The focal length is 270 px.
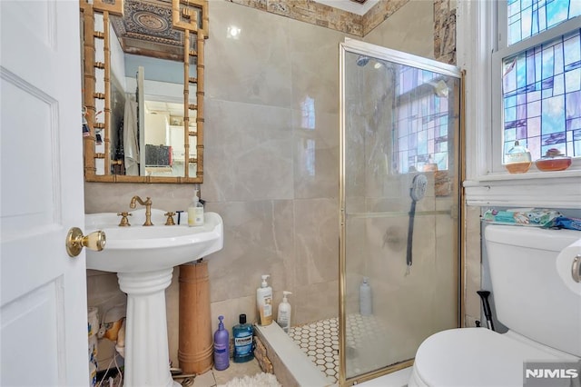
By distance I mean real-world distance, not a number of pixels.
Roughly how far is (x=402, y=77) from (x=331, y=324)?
5.32 ft

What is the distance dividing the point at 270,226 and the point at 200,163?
23.3 inches

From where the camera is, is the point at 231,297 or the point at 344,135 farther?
the point at 231,297

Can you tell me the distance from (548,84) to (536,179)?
43 centimetres

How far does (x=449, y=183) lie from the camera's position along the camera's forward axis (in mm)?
1479

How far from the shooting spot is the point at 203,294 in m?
1.52

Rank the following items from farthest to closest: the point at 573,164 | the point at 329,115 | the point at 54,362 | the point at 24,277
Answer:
the point at 329,115 → the point at 573,164 → the point at 54,362 → the point at 24,277

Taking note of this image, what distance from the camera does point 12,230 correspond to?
404 millimetres

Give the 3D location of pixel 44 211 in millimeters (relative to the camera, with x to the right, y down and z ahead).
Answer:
(-440, 32, 490)

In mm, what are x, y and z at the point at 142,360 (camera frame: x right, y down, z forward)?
(-666, 752, 1234)

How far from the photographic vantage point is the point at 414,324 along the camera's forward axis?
1476 millimetres

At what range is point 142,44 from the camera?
149cm

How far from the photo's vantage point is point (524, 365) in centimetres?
90

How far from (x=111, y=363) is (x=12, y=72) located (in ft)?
5.20

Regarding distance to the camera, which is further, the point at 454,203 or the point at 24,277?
the point at 454,203

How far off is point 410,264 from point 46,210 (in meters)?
1.51

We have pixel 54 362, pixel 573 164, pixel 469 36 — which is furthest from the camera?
pixel 469 36

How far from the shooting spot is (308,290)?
1922 millimetres

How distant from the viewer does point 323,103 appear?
6.38ft

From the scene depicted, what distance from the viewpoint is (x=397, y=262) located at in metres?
1.46

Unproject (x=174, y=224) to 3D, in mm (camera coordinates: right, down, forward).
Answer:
(-624, 169, 1475)

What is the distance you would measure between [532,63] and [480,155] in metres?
0.45

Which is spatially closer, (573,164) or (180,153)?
(573,164)
